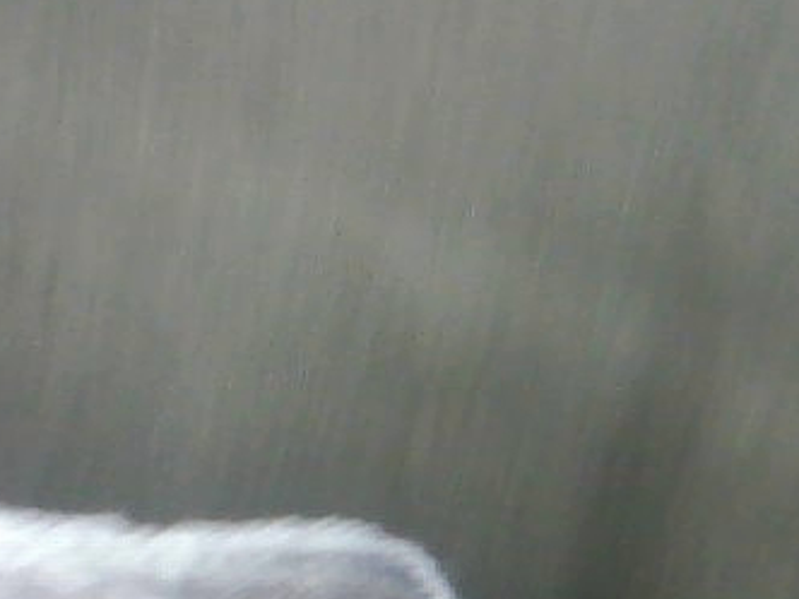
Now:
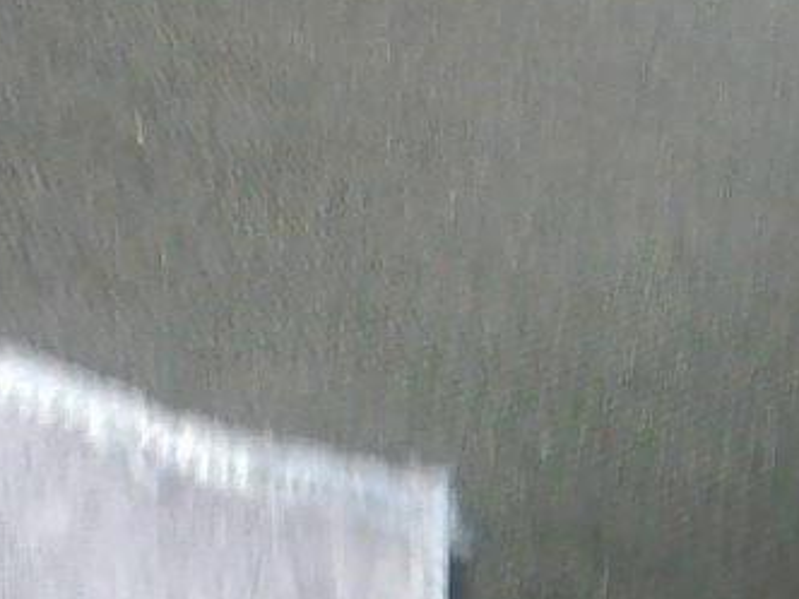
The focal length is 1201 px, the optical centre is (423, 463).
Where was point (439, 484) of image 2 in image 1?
moved
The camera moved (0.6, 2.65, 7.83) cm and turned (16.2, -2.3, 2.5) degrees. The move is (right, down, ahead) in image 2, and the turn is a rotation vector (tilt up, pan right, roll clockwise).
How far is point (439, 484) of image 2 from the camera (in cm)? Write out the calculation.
Match in image 1: it moved, so can't triangulate
Depth by eye ≈ 16.5 cm
